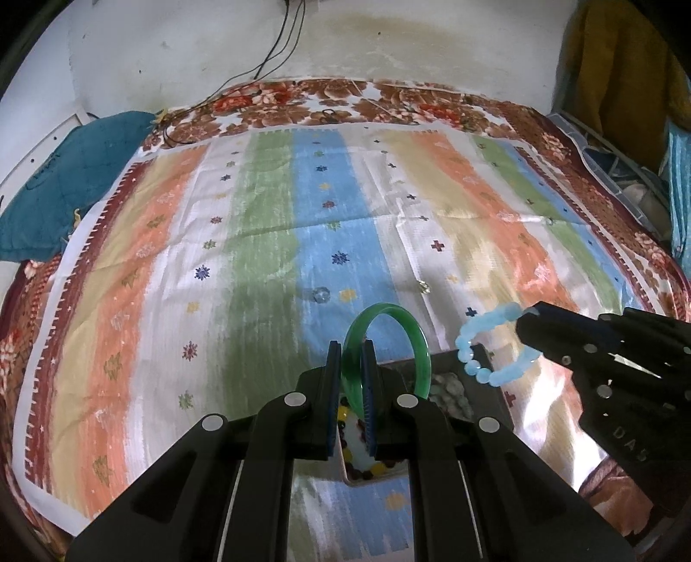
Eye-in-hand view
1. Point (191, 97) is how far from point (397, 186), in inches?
32.7 inches
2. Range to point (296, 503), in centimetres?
16.7 centimetres
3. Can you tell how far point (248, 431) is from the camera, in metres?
0.068 metres
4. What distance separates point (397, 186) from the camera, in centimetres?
44.8 centimetres
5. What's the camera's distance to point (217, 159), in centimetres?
48.8 centimetres
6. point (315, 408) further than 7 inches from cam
No
